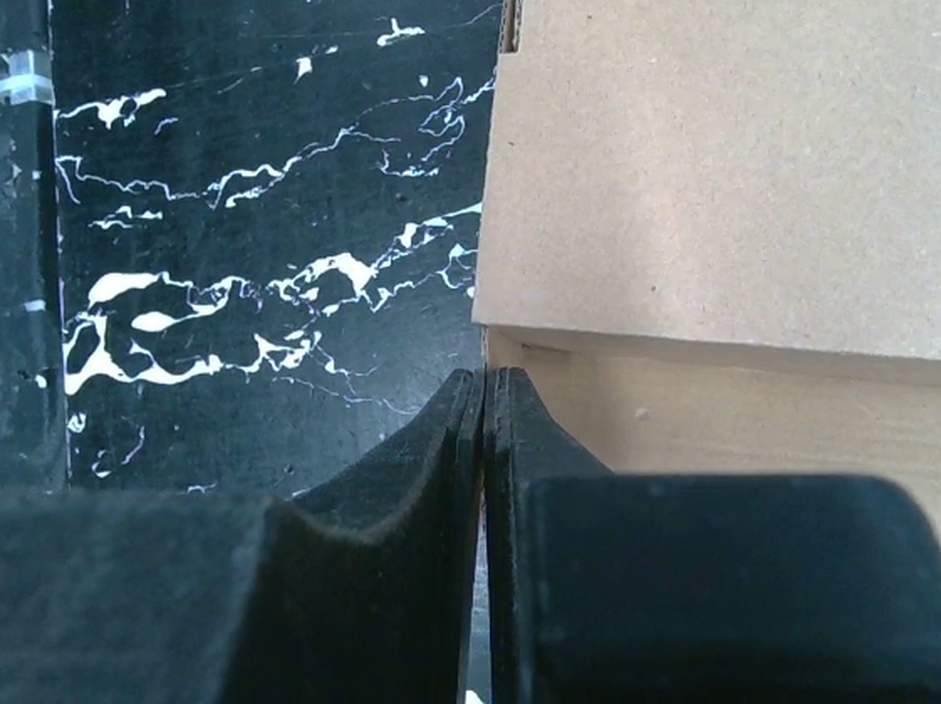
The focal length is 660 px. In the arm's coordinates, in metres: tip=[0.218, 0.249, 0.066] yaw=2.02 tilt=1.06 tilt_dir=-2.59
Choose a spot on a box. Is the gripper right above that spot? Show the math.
Box: pixel (767, 242)
Going straight down, the gripper lands at: (516, 392)
Offset right in the image ≈ 0.061 m
Offset up in the image ≈ 0.027 m
Image right, in the arm's axes = (cos(yaw), sin(yaw)) = (cos(2.02), sin(2.02)) = (-0.434, 0.901)
Image up, in the arm's axes = (-sin(yaw), cos(yaw)) = (-0.901, -0.434)
Move = offset right · image right + offset up · image up = 0.061 · (-0.434, 0.901) + 0.027 · (-0.901, -0.434) = (-0.051, 0.043) m
New position = tip + move = (0.218, 0.249) + (-0.051, 0.043) = (0.167, 0.292) m
Distance to move = √((-0.051)² + 0.043²) = 0.067 m
Lined up (within 0.02 m)? 0.067 ≥ 0.02, so no
